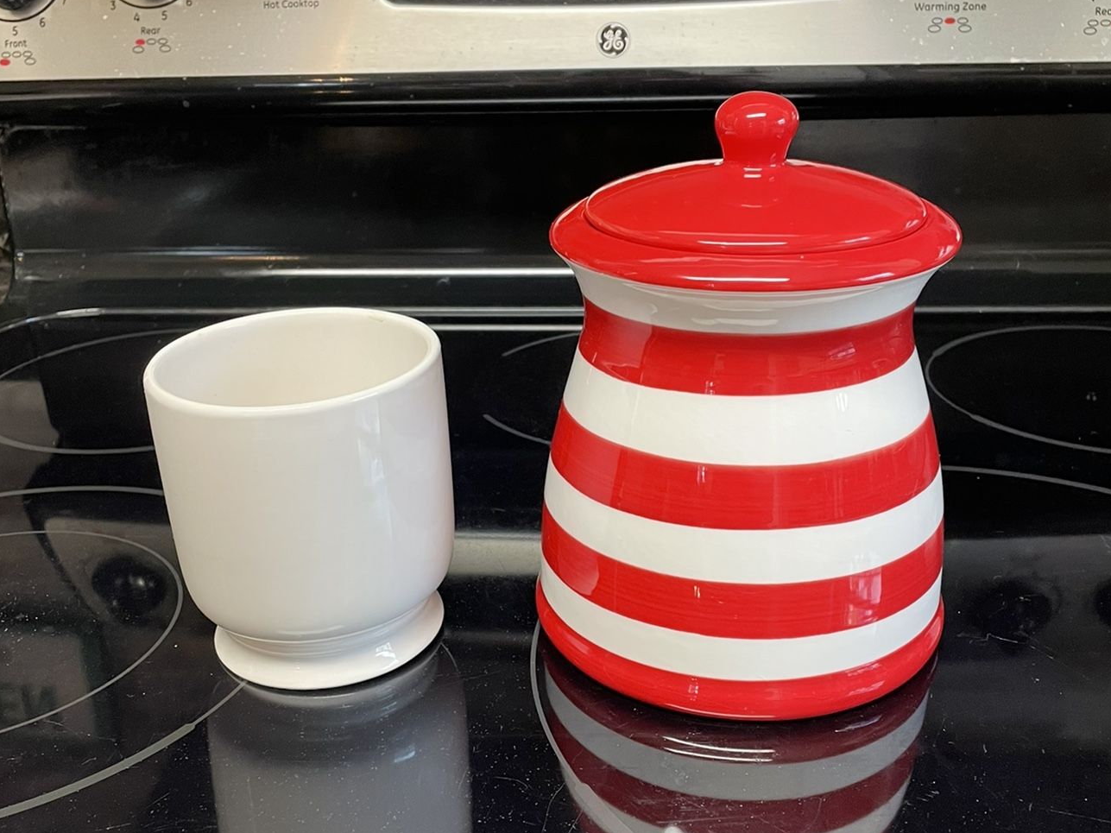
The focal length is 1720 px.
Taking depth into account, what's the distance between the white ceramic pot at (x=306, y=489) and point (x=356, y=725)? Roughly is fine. They're about 92 mm apart.
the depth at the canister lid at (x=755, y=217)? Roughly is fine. The depth is 576 mm.
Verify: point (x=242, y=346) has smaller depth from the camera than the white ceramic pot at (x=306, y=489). no
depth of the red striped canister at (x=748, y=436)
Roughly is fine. Approximately 585 mm.
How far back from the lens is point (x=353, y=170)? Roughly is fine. Close to 1042 mm.
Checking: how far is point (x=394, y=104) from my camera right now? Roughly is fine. Roughly 928 mm from the viewpoint.
